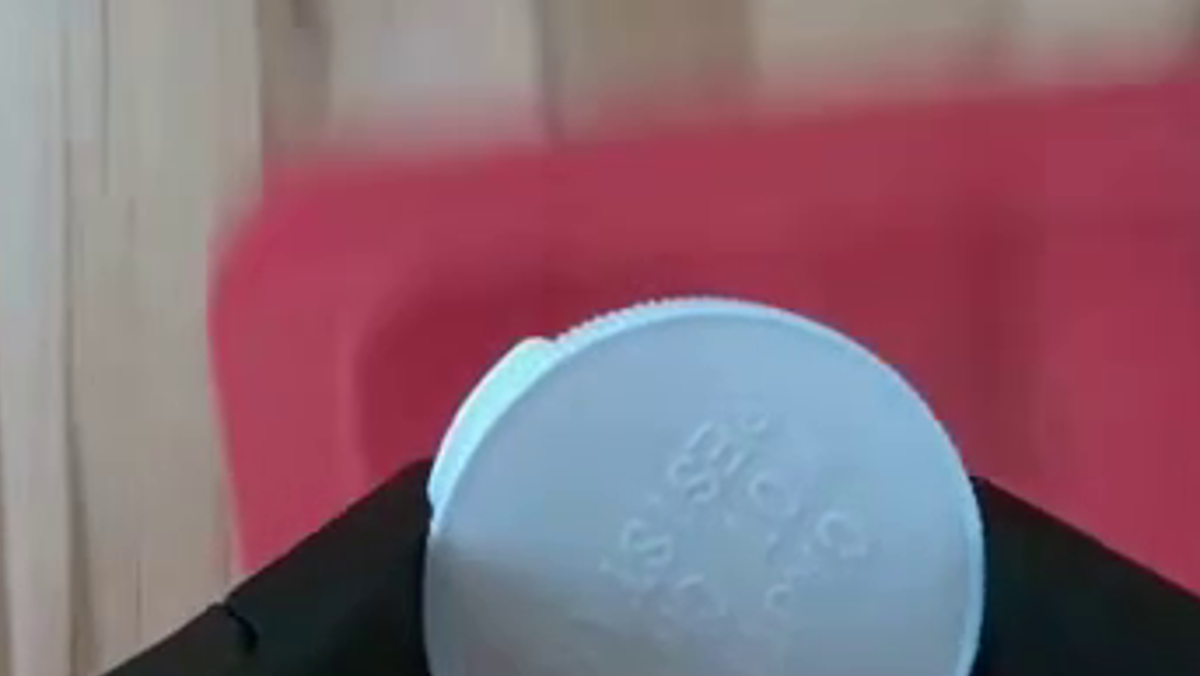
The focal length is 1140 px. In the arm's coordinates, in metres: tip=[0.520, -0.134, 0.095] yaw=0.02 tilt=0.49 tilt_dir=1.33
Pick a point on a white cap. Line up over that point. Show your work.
White cap: at (711, 569)
Going straight down, the gripper lands at: (711, 530)
Gap right in the image ≈ -0.004 m
Gap up in the image ≈ -0.002 m
Image right, in the arm's axes = (cos(yaw), sin(yaw)) = (cos(0.02), sin(0.02)) = (1.000, 0.020)
Image up, in the arm's axes = (-sin(yaw), cos(yaw)) = (-0.020, 1.000)
Move = gap right × image right + gap up × image up = -0.004 × (1.000, 0.020) + (-0.002) × (-0.020, 1.000) = (-0.004, -0.002) m
Goal = tip + move = (0.520, -0.134) + (-0.004, -0.002) = (0.516, -0.136) m
Distance to move = √((-0.004)² + (-0.002)²) = 0.004 m
Already lined up (within 0.02 m)? 0.004 < 0.02, so yes
